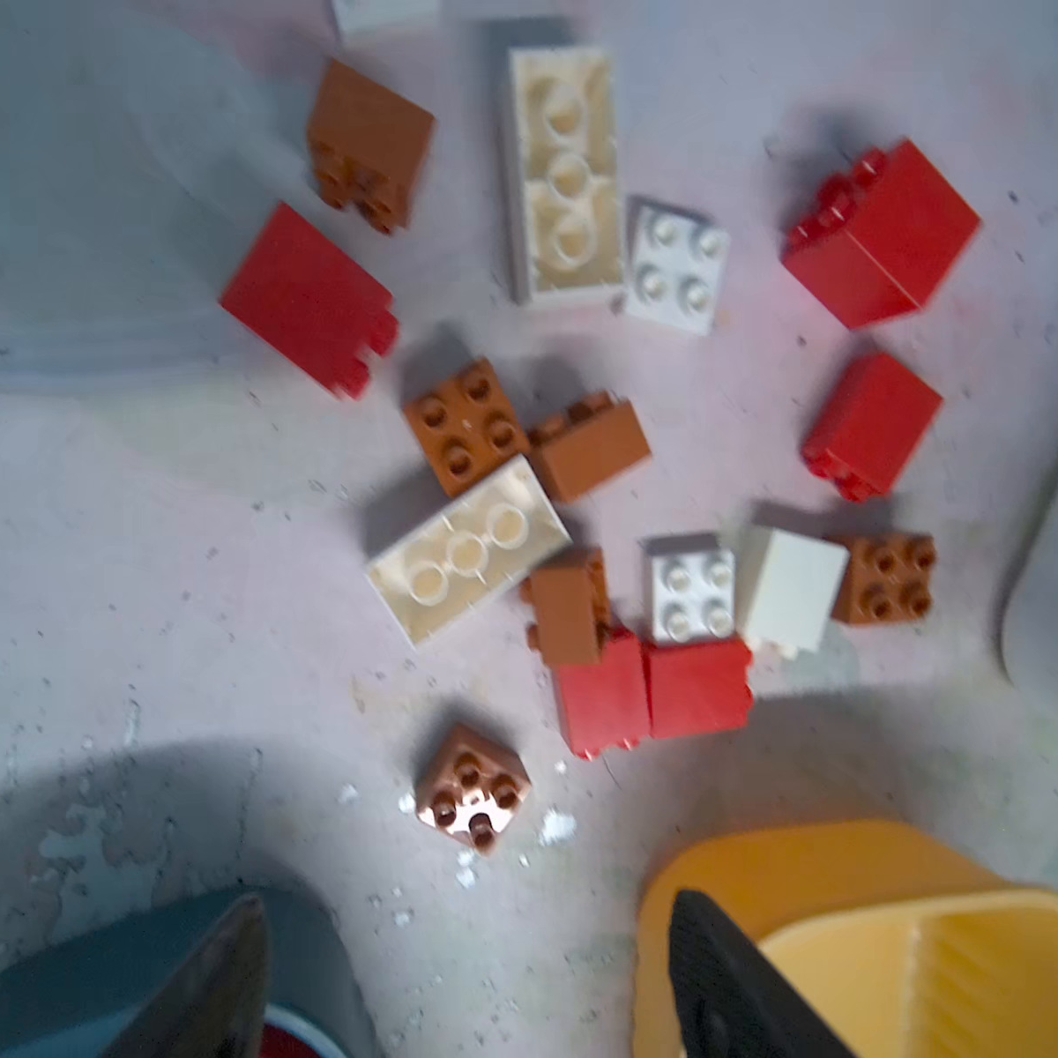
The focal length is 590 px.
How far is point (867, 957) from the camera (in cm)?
27.6
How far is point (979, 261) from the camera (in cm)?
22.7
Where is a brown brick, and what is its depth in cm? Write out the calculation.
Pixel: (368, 130)
Endpoints: (309, 121), (419, 175)
Apparent size = √((419 − 309)² + (175 − 121)²) = 123 px
Real size ≈ 3.2 cm
Distance = focal length × real size / apparent size = 590 × 3.2 / 123 = 15.3 cm
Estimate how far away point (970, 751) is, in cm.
26.7
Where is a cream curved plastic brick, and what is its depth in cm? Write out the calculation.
Pixel: (498, 531)
Endpoints: (389, 605), (547, 499)
Apparent size = √((547 − 389)² + (605 − 499)²) = 190 px
Real size ≈ 6.3 cm
Distance = focal length × real size / apparent size = 590 × 6.3 / 190 = 19.6 cm
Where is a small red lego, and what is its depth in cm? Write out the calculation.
Pixel: (298, 295)
Endpoints: (278, 352), (351, 260)
Apparent size = √((351 − 278)² + (352 − 260)²) = 117 px
Real size ≈ 3.2 cm
Distance = focal length × real size / apparent size = 590 × 3.2 / 117 = 16.1 cm
